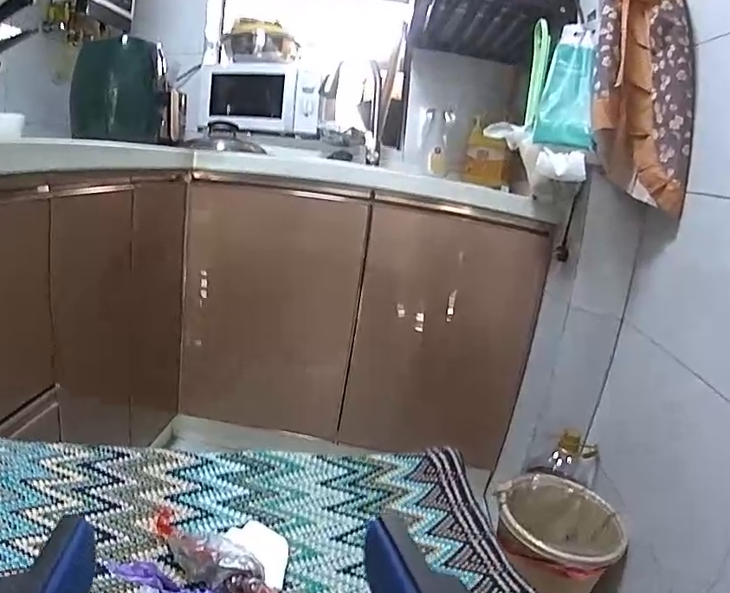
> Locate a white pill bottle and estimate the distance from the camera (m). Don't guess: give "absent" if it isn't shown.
absent
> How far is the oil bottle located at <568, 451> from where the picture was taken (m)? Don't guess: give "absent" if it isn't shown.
I'd say 1.07 m.
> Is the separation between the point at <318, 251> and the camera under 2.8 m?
yes
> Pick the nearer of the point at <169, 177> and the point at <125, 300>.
The point at <125, 300> is the nearer one.
